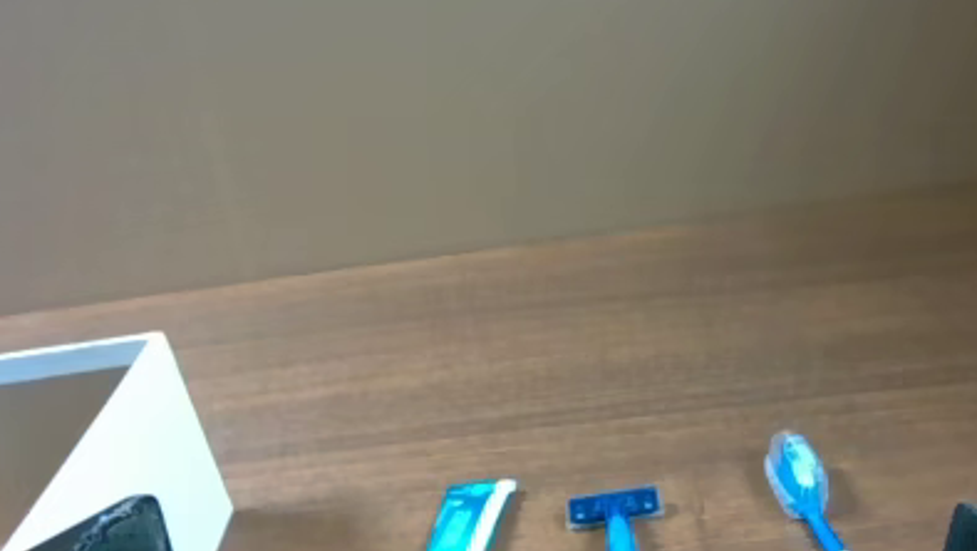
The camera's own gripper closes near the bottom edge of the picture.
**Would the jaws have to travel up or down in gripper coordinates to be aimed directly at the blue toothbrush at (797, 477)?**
down

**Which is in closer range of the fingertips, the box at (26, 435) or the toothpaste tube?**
the toothpaste tube

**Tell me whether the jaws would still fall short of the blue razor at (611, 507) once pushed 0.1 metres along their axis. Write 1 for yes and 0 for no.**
1

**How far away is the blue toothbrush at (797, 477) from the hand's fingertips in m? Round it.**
0.27 metres

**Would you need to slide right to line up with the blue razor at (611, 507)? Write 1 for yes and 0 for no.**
1

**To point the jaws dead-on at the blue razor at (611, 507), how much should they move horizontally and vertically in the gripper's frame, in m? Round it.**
right: 0.01 metres, then down: 0.18 metres

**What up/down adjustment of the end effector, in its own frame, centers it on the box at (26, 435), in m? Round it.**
down: 0.16 metres

